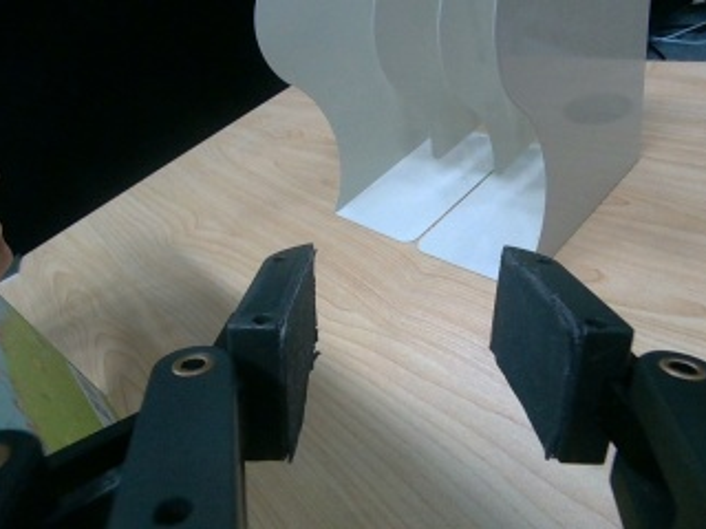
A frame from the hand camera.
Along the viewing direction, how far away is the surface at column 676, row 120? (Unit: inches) 13.0 inches
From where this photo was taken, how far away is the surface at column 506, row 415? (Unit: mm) 213 millimeters
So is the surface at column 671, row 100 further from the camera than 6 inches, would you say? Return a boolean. true
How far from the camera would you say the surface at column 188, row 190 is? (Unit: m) 0.525 meters
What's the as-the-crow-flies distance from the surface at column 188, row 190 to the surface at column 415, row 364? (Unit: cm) 37.1 centimeters
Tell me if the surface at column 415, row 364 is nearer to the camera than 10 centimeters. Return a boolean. false
